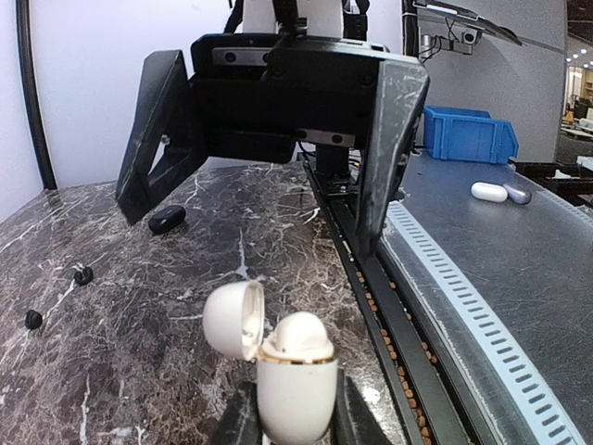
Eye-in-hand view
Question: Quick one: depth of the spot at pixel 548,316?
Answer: 23 cm, roughly.

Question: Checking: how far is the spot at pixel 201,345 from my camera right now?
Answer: Approximately 25 cm.

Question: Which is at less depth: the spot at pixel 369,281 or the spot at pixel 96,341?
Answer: That would be the spot at pixel 96,341.

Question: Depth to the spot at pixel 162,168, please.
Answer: Looks like 14 cm.

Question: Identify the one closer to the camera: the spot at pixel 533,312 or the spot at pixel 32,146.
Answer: It looks like the spot at pixel 533,312 is nearer.

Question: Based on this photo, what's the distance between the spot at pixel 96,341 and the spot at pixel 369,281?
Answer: Roughly 28 cm.

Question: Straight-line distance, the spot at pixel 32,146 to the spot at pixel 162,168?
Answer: approx 88 cm

